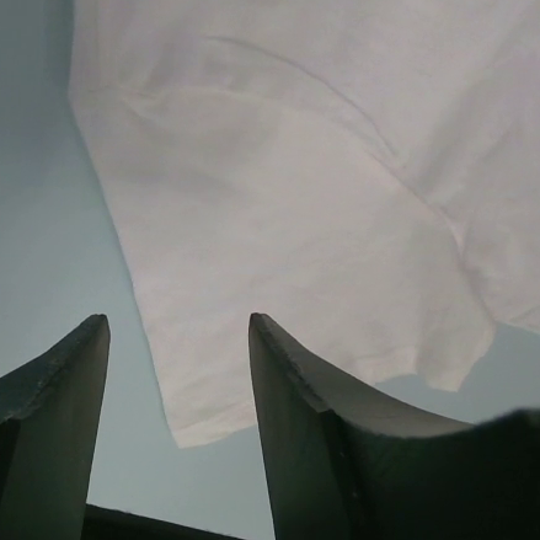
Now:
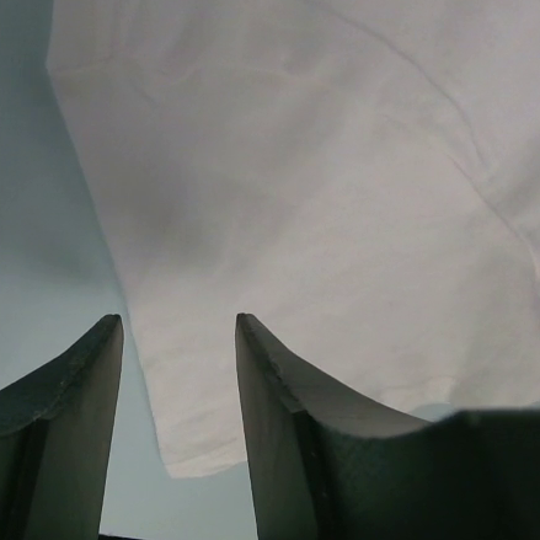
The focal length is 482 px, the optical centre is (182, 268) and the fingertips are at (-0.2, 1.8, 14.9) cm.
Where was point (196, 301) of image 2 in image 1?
[188, 274]
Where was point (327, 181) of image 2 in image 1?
[275, 172]
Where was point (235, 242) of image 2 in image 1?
[213, 225]
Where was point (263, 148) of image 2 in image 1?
[224, 148]
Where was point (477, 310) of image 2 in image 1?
[418, 278]
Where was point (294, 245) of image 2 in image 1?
[259, 225]
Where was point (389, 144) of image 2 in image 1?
[316, 140]
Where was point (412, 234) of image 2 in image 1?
[350, 212]
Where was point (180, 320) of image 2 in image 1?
[176, 291]
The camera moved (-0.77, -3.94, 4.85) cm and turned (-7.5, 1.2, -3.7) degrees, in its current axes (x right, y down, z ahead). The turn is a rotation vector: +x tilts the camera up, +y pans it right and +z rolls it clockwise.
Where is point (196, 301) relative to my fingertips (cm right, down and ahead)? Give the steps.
Same point in image 1: (188, 274)
Lens distortion: small
With the camera's turn undone = (188, 274) rotated by (7.5, -1.2, 3.7) degrees = (180, 211)
Disparity in y = 211 - 301 = -90 px
Pixels from centre = 211 - 268 = -57 px
Depth = (focal length * move down - pixels from centre * move ahead) / disparity = (482 * (-3.94) - (-57) * 4.85) / (-90) = (-1899.08 - (-276.45)) / (-90) = -1622.63 / (-90) = 18.0 cm
Right of the camera = (x - centre x) * depth / focal length = (196 - 182) * 18.0 / 482 = 0.5 cm
Down from the camera = (y - centre y) * depth / focal length = (301 - 268) * 18.0 / 482 = 1.2 cm
From the fingertips = (right, down, depth) - fingertips = (0.5, 1.2, 18.0) - (-0.2, 1.8, 14.9) = (0.7, -0.6, 3.1) cm
Between the fingers? no
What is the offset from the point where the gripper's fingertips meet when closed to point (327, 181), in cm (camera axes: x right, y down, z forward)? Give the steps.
Same point in image 1: (275, 172)
Lens distortion: small
With the camera's turn undone = (275, 172) rotated by (7.5, -1.2, 3.7) degrees = (276, 111)
Disparity in y = 111 - 181 = -70 px
Pixels from centre = 111 - 268 = -157 px
Depth = (focal length * move down - pixels from centre * move ahead) / disparity = (482 * (-3.94) - (-157) * 4.85) / (-70) = (-1899.08 - (-761.45)) / (-70) = -1137.63 / (-70) = 16.3 cm
Right of the camera = (x - centre x) * depth / focal length = (327 - 182) * 16.3 / 482 = 4.9 cm
Down from the camera = (y - centre y) * depth / focal length = (181 - 268) * 16.3 / 482 = -2.9 cm
From the fingertips = (right, down, depth) - fingertips = (4.9, -2.9, 16.3) - (-0.2, 1.8, 14.9) = (5.1, -4.7, 1.4) cm
Between the fingers? no
